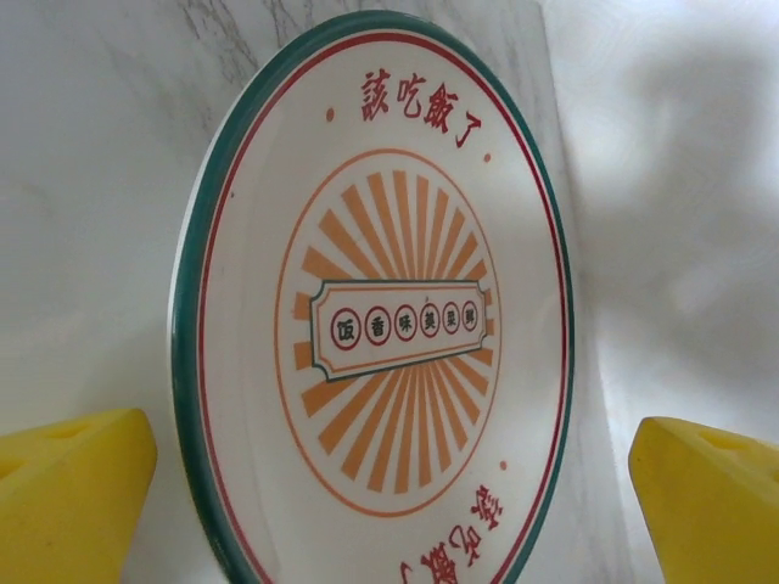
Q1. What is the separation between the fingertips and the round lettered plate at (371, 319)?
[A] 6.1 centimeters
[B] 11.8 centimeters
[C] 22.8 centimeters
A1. [A] 6.1 centimeters

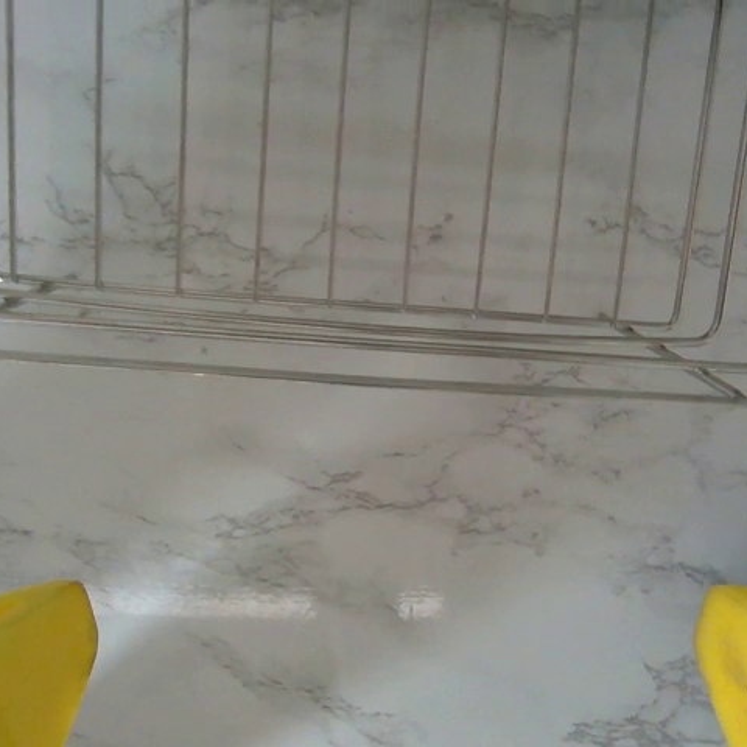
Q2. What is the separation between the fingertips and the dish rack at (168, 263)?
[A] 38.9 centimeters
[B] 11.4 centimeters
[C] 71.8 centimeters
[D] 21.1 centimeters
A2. [D] 21.1 centimeters

